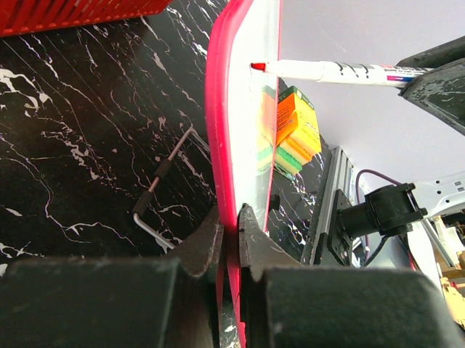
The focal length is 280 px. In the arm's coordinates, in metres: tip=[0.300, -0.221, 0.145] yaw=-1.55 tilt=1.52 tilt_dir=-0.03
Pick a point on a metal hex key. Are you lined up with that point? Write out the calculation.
Metal hex key: pixel (154, 184)
Where the gripper would land if lowered straight down: (114, 271)
Offset right in the picture ≈ 0.018 m
Offset up in the picture ≈ 0.094 m
Picture right, in the arm's axes = (cos(yaw), sin(yaw)) = (cos(-1.55), sin(-1.55)) = (0.021, -1.000)
Picture up, in the arm's axes = (-sin(yaw), cos(yaw)) = (1.000, 0.021)
Move = offset right · picture right + offset up · picture up = 0.018 · (0.021, -1.000) + 0.094 · (1.000, 0.021) = (0.094, -0.016) m
Goal = tip + move = (0.300, -0.221) + (0.094, -0.016) = (0.394, -0.237) m
Length of the move = √(0.094² + (-0.016)²) = 0.095 m
Lined up (within 0.02 m)? 0.095 ≥ 0.02, so no
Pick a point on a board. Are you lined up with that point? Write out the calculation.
Board: pixel (251, 109)
Where the gripper would land if lowered straight down: (114, 271)
Offset right in the picture ≈ -0.021 m, after correcting for the viewing angle (in raw pixels, the point is right of the landing spot)
Offset up in the picture ≈ 0.034 m
Picture right, in the arm's axes = (cos(yaw), sin(yaw)) = (cos(-1.55), sin(-1.55)) = (0.021, -1.000)
Picture up, in the arm's axes = (-sin(yaw), cos(yaw)) = (1.000, 0.021)
Move = offset right · picture right + offset up · picture up = -0.021 · (0.021, -1.000) + 0.034 · (1.000, 0.021) = (0.034, 0.022) m
Goal = tip + move = (0.300, -0.221) + (0.034, 0.022) = (0.334, -0.199) m
Length of the move = √(0.034² + 0.022²) = 0.040 m
Lined up (within 0.02 m)? 0.040 ≥ 0.02, so no
